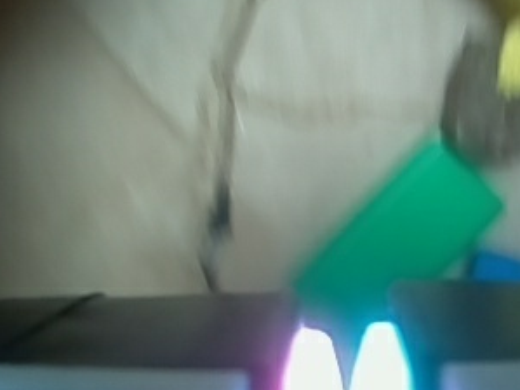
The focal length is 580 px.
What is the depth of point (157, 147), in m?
0.178
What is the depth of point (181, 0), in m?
0.178
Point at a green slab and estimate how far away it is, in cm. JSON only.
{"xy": [421, 223], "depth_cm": 16.3}
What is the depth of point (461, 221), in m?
0.162
